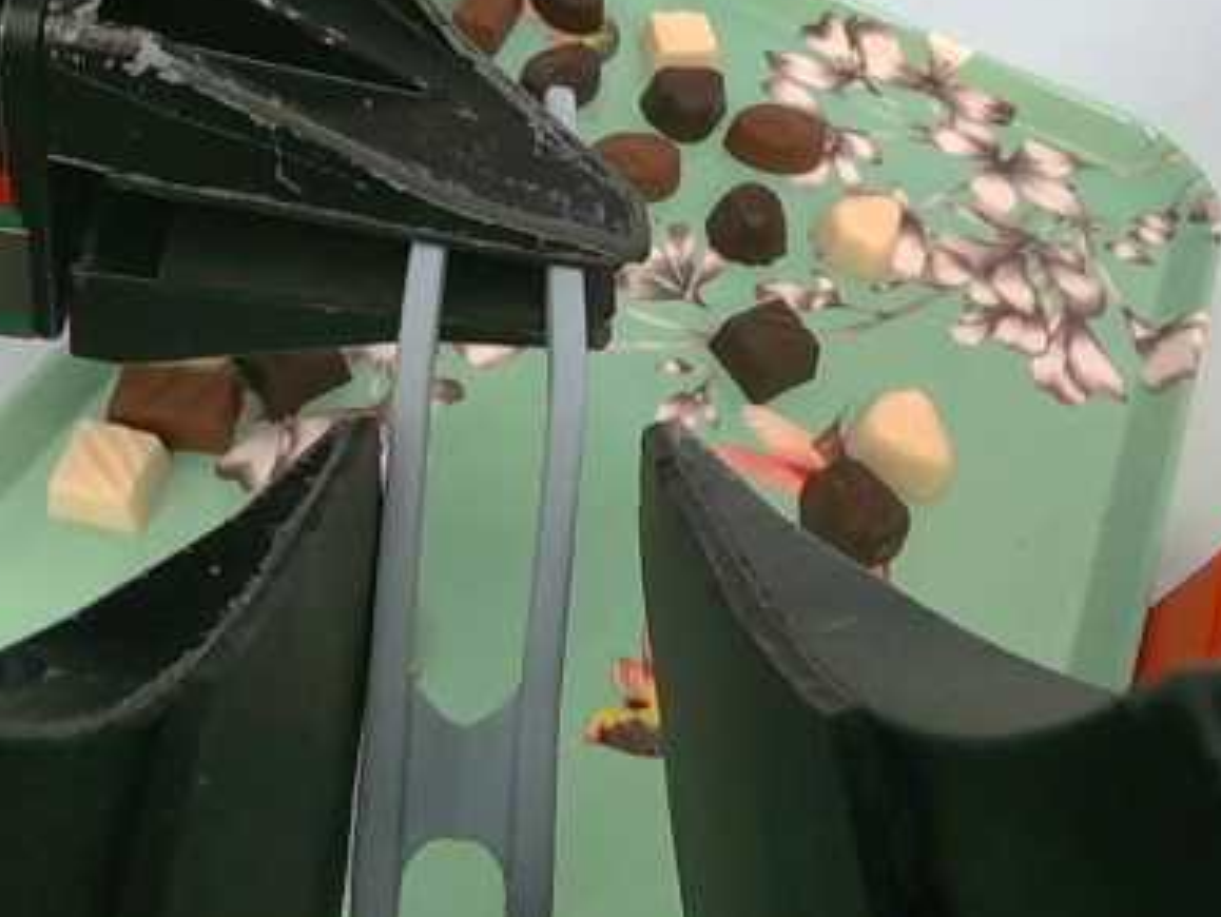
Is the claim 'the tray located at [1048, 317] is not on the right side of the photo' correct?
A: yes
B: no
B
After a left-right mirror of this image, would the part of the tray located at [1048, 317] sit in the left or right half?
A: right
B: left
B
